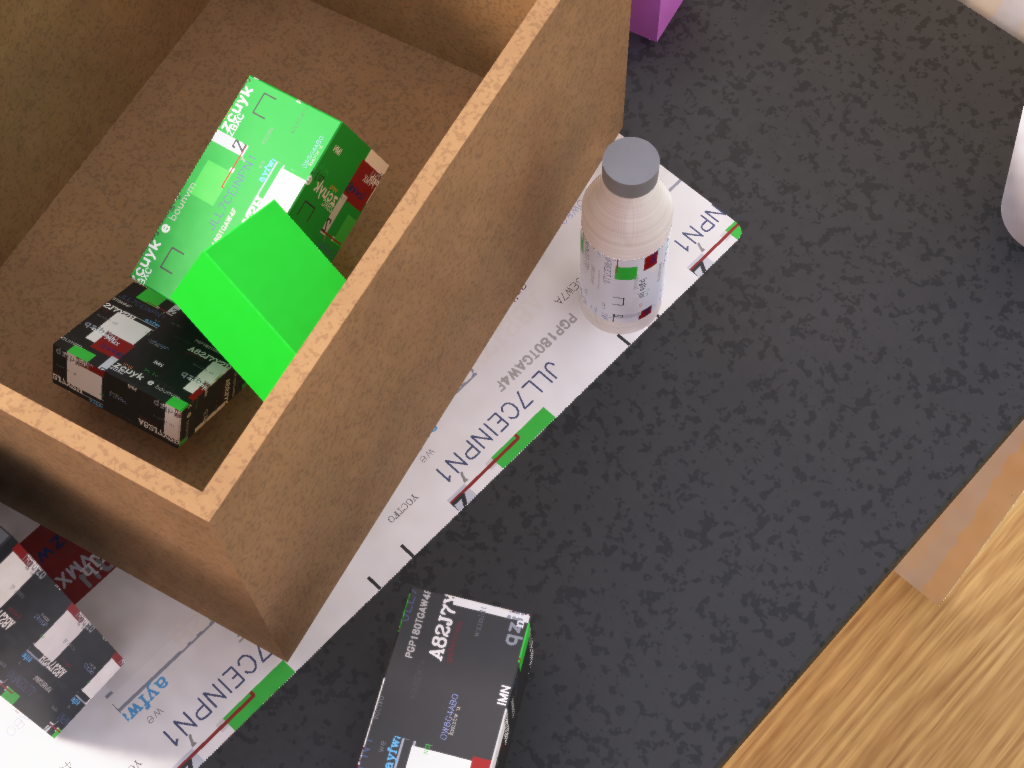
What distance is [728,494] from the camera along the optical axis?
0.905 m

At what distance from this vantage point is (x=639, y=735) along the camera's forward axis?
2.779 feet

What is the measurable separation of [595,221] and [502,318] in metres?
0.122

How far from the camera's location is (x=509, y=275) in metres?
0.926

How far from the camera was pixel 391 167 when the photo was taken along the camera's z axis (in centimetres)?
100.1

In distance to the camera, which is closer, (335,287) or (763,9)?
(335,287)

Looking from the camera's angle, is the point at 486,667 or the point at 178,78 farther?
the point at 178,78

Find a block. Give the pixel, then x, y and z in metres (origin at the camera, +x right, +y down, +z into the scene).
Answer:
(259, 294), at (-0.125, -0.044, 0.780)

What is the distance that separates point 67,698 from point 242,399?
7.89 inches

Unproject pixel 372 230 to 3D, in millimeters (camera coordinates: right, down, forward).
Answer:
(-87, -95, 982)

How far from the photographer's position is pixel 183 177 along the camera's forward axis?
3.286 ft

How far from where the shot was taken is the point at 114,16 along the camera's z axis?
0.967 meters

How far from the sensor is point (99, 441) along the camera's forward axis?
27.02 inches

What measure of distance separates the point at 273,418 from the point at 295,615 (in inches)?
7.39

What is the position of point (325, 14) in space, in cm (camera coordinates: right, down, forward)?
(-12.4, -24.7, 105.4)

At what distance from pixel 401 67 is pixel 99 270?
236 millimetres

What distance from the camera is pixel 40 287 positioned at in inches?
38.17
